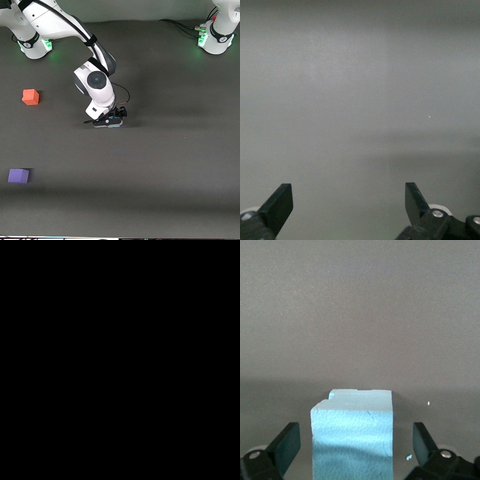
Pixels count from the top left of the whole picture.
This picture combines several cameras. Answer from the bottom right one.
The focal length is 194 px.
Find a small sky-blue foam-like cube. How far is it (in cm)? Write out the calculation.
Location: (352, 432)
Opposite edges: (312, 434), (392, 434)
Apparent size = 392 − 312 = 80 px
Actual size ≈ 5.6 cm
Depth = focal length × actual size ÷ apparent size = 194 × 5.6 ÷ 80 = 13.6 cm
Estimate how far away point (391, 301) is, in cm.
18.7
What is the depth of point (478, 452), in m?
0.194
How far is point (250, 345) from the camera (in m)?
0.199
